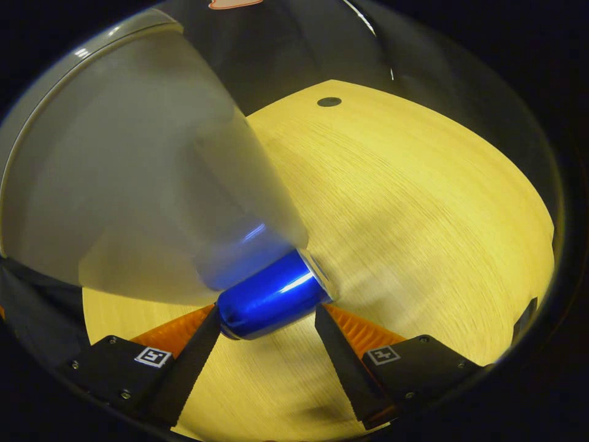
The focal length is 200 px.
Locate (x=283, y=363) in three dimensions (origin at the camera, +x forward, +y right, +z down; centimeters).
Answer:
(17.0, -0.4, 17.5)

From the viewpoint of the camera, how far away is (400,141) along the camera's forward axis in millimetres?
280

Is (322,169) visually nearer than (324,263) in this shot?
No

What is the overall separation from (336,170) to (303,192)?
0.06 meters

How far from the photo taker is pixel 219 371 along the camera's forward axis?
0.559ft

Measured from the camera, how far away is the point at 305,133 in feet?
1.07

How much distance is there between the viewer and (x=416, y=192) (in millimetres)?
233

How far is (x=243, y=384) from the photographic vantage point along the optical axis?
0.516 feet

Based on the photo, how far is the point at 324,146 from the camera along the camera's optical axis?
0.989 ft

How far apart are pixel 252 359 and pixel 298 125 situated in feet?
1.38

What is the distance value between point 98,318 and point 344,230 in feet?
1.77

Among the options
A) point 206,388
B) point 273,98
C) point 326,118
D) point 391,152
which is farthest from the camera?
point 273,98

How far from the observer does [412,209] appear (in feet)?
0.72

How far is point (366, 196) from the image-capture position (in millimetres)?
242

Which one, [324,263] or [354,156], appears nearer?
[324,263]

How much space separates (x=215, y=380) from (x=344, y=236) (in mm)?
263

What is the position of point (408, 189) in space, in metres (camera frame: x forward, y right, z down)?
(0.238, 0.155, -0.051)

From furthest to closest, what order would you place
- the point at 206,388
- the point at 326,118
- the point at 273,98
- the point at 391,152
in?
the point at 273,98
the point at 326,118
the point at 391,152
the point at 206,388

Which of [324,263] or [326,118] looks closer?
[324,263]

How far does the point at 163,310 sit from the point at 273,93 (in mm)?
543

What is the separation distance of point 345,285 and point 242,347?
145 mm

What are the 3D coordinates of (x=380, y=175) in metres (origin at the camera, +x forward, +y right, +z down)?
(0.257, 0.120, -0.073)

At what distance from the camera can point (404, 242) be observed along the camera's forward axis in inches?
7.81
